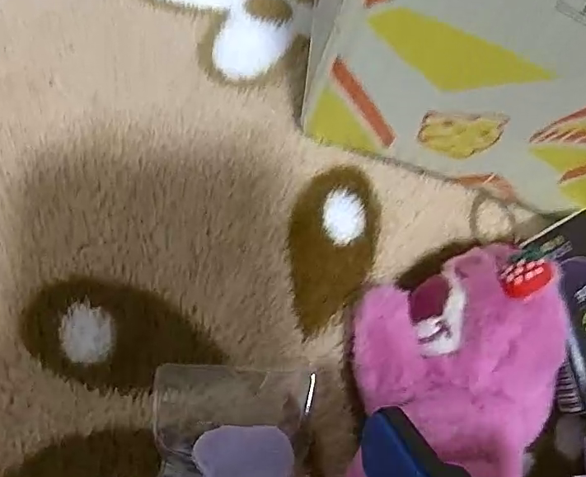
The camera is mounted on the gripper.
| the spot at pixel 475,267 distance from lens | 14.6 centimetres |
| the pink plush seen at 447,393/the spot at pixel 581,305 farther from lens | the spot at pixel 581,305 |
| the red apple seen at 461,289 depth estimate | not visible |
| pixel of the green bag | no green bag in this image |
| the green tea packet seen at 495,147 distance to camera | not in the image |
